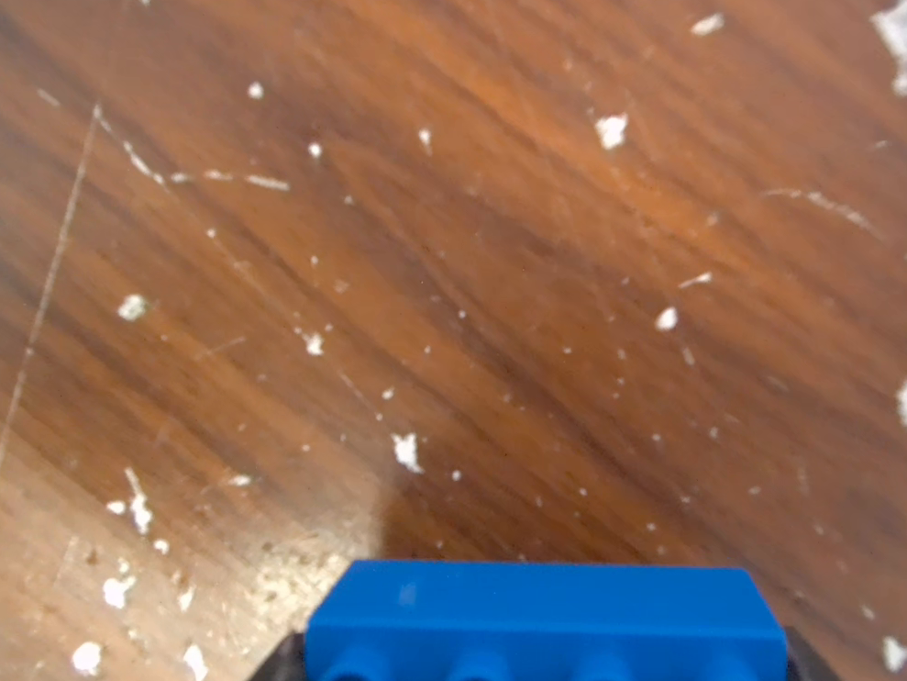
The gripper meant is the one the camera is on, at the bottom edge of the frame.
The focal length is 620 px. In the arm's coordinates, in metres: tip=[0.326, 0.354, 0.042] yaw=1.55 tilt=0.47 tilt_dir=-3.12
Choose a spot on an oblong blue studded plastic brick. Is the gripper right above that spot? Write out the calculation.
Oblong blue studded plastic brick: pixel (547, 680)
Going straight down, the gripper lands at: (527, 673)
Error right in the picture ≈ 0.003 m
Error up in the picture ≈ 0.009 m
Picture right, in the arm's axes = (cos(yaw), sin(yaw)) = (cos(1.55), sin(1.55)) = (0.021, 1.000)
Picture up, in the arm's axes = (-sin(yaw), cos(yaw)) = (-1.000, 0.021)
Move = error right * picture right + error up * picture up = 0.003 * (0.021, 1.000) + 0.009 * (-1.000, 0.021) = (-0.009, 0.003) m
Goal = tip + move = (0.326, 0.354) + (-0.009, 0.003) = (0.317, 0.357) m
Distance to move = sqrt((-0.009)^2 + 0.003^2) = 0.009 m
Lined up (within 0.02 m)? 0.009 < 0.02, so yes
